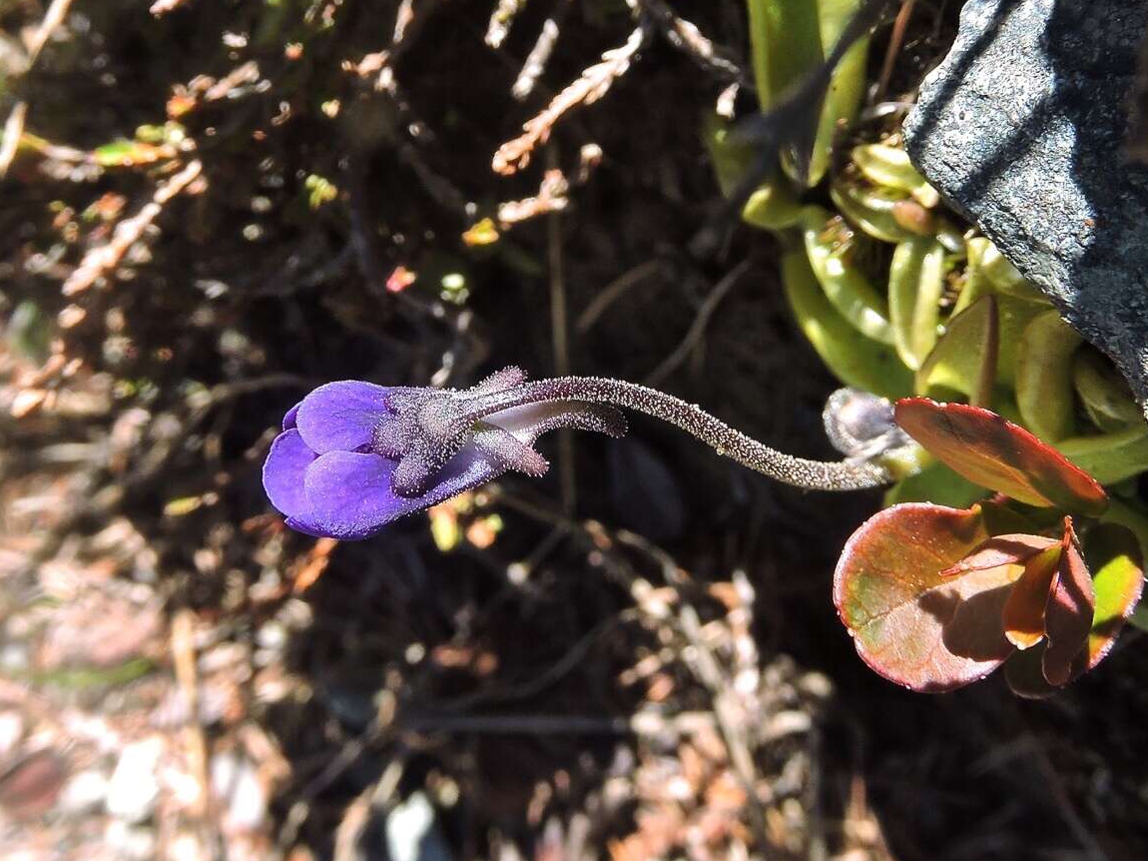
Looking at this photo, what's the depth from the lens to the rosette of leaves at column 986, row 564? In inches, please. 2.7
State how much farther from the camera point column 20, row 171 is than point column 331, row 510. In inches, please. 1.2
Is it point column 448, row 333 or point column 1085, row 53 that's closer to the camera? point column 1085, row 53
